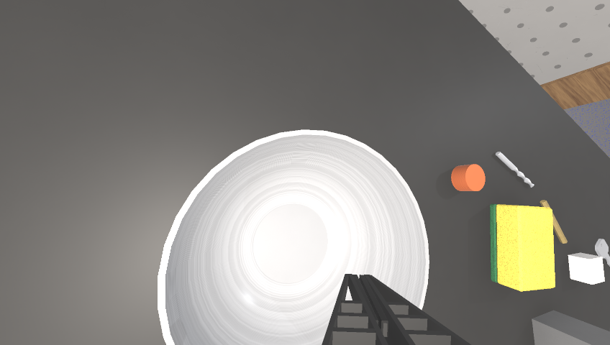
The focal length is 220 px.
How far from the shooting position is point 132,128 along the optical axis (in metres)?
0.162

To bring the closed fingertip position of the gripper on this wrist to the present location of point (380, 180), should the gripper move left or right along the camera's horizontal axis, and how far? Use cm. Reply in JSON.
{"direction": "right", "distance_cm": 3.1}

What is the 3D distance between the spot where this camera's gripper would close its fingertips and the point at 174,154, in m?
0.153

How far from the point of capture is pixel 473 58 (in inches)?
10.83

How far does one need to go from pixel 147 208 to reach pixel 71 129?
7.1 centimetres

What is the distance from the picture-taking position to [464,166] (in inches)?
9.49

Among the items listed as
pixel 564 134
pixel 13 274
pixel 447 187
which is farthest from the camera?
pixel 564 134

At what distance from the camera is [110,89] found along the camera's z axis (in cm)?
15.9

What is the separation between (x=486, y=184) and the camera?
267 mm

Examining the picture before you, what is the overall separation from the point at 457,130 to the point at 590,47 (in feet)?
1.965

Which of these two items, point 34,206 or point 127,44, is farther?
point 127,44

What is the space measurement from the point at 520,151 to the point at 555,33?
49.1 centimetres

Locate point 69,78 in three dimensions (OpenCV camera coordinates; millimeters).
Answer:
(-161, -65, 152)

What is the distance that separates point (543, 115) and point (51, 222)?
1.759 ft

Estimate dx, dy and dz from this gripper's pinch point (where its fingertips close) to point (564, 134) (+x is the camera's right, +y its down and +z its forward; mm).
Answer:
(352, -104, 221)

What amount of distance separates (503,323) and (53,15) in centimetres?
50.4

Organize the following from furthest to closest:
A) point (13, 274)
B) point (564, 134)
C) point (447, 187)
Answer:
point (564, 134), point (447, 187), point (13, 274)

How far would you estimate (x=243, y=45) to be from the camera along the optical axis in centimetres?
19.0

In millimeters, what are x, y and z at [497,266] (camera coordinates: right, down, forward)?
(218, 107, 252)

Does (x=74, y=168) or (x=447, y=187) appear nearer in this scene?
(x=74, y=168)

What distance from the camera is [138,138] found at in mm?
162

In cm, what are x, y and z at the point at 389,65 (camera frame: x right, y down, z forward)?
(9.0, -11.3, 23.6)

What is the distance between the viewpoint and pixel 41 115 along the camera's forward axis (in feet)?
0.481

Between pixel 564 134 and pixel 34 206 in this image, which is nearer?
pixel 34 206

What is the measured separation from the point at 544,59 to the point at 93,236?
94.3 cm

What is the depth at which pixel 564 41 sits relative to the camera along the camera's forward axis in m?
0.528
